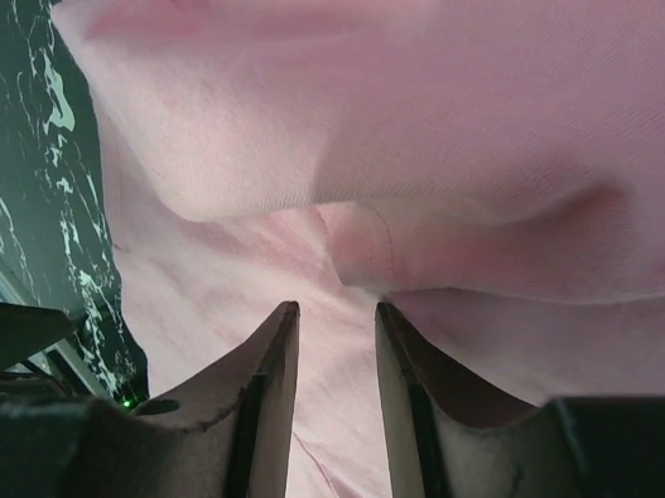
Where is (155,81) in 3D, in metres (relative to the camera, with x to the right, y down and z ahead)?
(-0.043, -0.041, 0.122)

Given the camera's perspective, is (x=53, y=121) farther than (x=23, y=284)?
No

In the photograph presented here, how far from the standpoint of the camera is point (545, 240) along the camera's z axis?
102 mm

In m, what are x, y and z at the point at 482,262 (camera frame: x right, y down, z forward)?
(0.035, 0.003, 0.115)

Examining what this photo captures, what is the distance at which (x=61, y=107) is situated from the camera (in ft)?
0.828

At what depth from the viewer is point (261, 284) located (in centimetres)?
18.7

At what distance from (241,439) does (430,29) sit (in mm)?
86

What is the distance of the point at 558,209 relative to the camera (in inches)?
3.78

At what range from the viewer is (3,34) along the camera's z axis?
10.33 inches

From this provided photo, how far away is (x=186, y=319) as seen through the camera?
9.75 inches

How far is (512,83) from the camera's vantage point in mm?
93

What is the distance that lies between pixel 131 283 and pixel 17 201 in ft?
0.602

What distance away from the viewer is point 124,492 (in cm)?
3.9

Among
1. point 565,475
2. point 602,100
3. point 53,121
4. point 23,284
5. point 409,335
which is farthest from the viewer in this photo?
point 23,284

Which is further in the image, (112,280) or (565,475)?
(112,280)

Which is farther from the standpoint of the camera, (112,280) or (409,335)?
(112,280)

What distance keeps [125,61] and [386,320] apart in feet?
0.307

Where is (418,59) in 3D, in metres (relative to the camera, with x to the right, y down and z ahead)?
(0.018, -0.039, 0.102)

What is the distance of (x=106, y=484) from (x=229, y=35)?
115mm

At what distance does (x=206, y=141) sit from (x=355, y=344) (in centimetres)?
8.4

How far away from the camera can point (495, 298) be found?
121 mm

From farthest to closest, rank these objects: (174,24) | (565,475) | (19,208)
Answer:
(19,208)
(174,24)
(565,475)

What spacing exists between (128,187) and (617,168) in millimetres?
203
